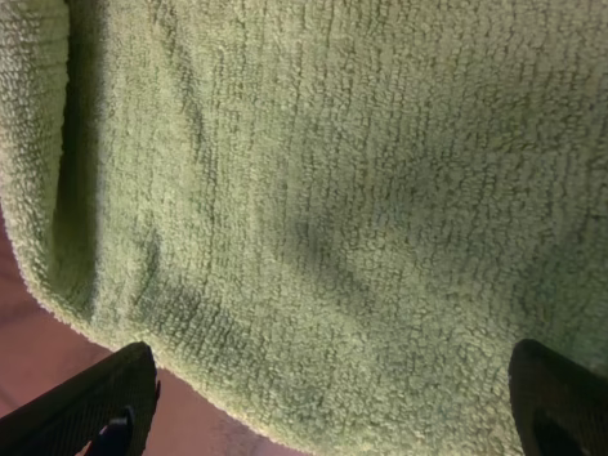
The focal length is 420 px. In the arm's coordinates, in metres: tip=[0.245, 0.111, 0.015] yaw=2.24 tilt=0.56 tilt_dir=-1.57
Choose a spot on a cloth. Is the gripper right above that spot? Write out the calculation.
Cloth: at (343, 186)
Spot straight below the gripper: (359, 344)
Offset right in the image: about -0.006 m
Offset up in the image: about 0.043 m
Image right, in the arm's axes = (cos(yaw), sin(yaw)) = (cos(2.24), sin(2.24)) = (-0.620, 0.784)
Image up, in the arm's axes = (-sin(yaw), cos(yaw)) = (-0.784, -0.620)
Move = offset right * image right + offset up * image up = -0.006 * (-0.620, 0.784) + 0.043 * (-0.784, -0.620) = (-0.030, -0.031) m
Goal = tip + move = (0.245, 0.111) + (-0.030, -0.031) = (0.215, 0.080) m
Distance to move = sqrt((-0.030)^2 + (-0.031)^2) = 0.043 m
Lined up (within 0.02 m)? 0.043 >= 0.02, so no
